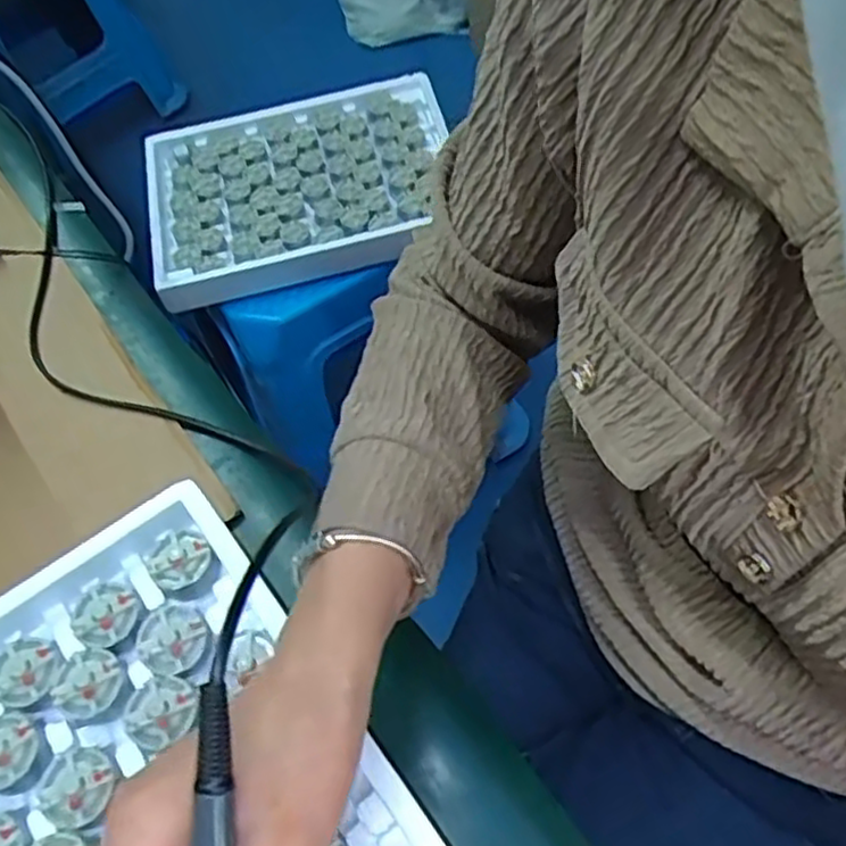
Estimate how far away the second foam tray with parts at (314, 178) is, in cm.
90.7
